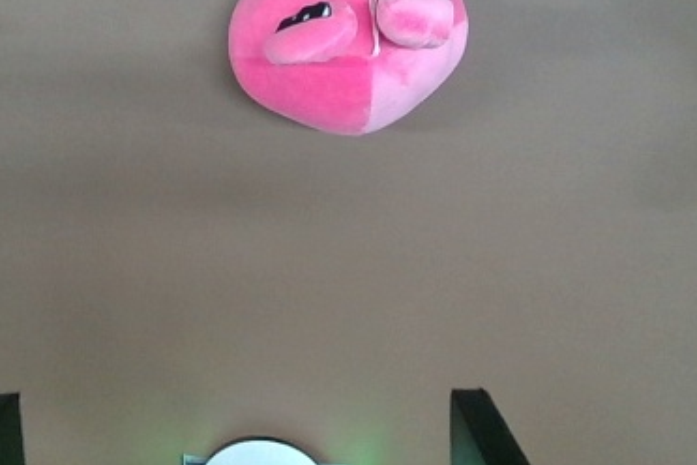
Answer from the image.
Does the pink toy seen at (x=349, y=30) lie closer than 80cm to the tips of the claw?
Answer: Yep.
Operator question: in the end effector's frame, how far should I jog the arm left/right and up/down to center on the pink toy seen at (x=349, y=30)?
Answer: 5.5cm right, then 9.3cm up.
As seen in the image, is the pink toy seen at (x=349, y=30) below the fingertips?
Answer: Nope.
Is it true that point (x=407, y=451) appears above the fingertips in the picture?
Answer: Nope.
